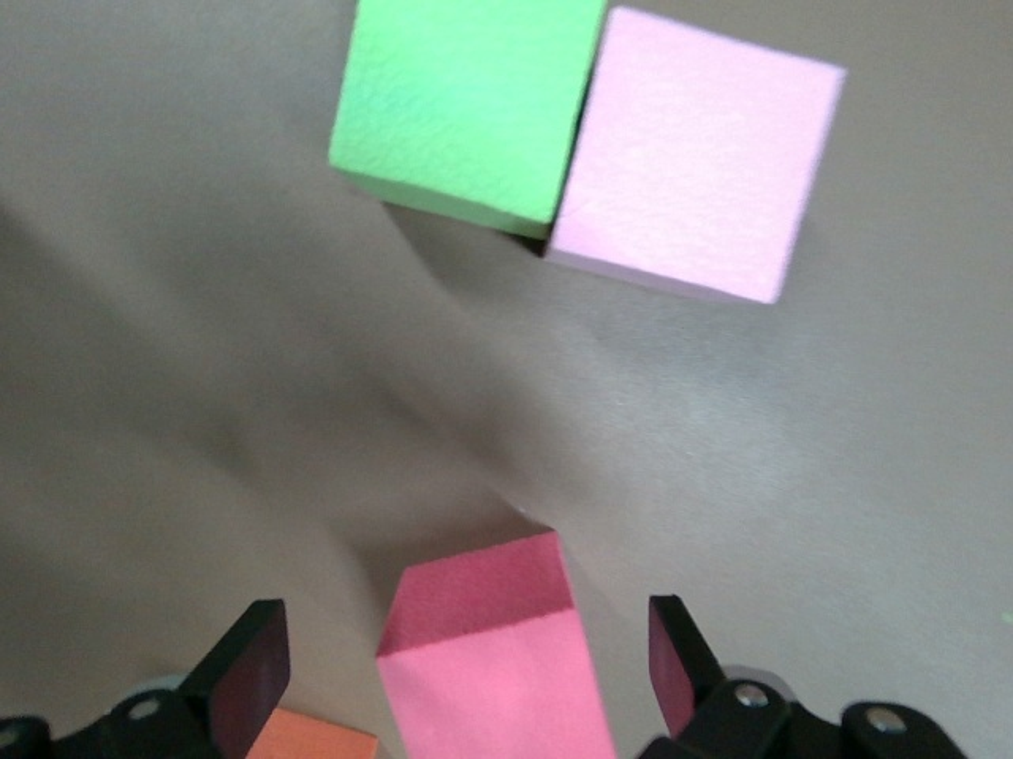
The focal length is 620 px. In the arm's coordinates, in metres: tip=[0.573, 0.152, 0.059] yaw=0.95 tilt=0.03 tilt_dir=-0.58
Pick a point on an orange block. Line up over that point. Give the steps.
Orange block: at (290, 736)
Spot straight below the gripper: (479, 518)
Error right in the picture ≈ -0.071 m
Error up in the picture ≈ -0.081 m
Picture right, in the arm's axes = (cos(yaw), sin(yaw)) = (cos(0.95), sin(0.95)) = (0.582, 0.813)
Picture up, in the arm's axes = (-sin(yaw), cos(yaw)) = (-0.813, 0.582)
Move = error right × picture right + error up × picture up = -0.071 × (0.582, 0.813) + (-0.081) × (-0.813, 0.582) = (0.025, -0.105) m
Target = tip + move = (0.573, 0.152) + (0.025, -0.105) = (0.598, 0.047) m
Length of the move = √(0.025² + (-0.105)²) = 0.108 m
Lined up before moving (within 0.02 m)? 0.108 ≥ 0.02, so no
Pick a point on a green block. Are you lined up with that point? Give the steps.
Green block: at (462, 90)
Spot straight below the gripper: (479, 518)
Error right in the picture ≈ 0.000 m
Error up in the picture ≈ 0.133 m
Picture right, in the arm's axes = (cos(yaw), sin(yaw)) = (cos(0.95), sin(0.95)) = (0.582, 0.813)
Picture up, in the arm's axes = (-sin(yaw), cos(yaw)) = (-0.813, 0.582)
Move = error right × picture right + error up × picture up = 0.000 × (0.582, 0.813) + 0.133 × (-0.813, 0.582) = (-0.108, 0.077) m
Target = tip + move = (0.573, 0.152) + (-0.108, 0.077) = (0.465, 0.229) m
Length of the move = √((-0.108)² + 0.077²) = 0.133 m
Lined up (within 0.02 m)? 0.133 ≥ 0.02, so no
